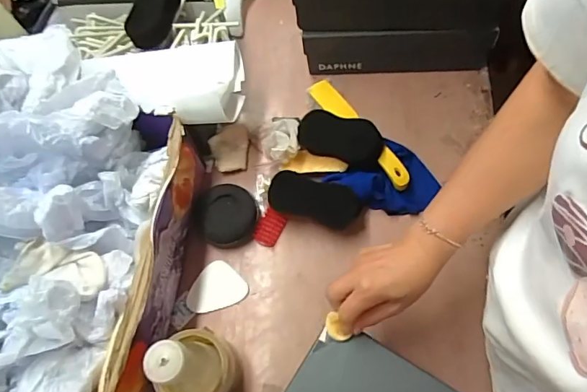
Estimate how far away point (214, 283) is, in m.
0.630
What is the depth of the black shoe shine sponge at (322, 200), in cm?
64.5
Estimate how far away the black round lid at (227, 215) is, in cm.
65.4
